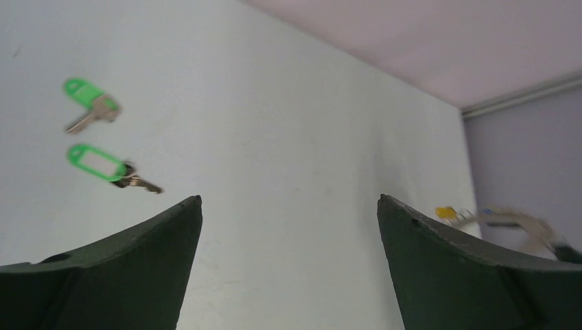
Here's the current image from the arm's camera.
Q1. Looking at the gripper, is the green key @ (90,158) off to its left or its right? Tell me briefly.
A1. In this image, the green key @ (90,158) sits on the gripper's left.

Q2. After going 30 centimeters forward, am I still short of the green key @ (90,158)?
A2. no

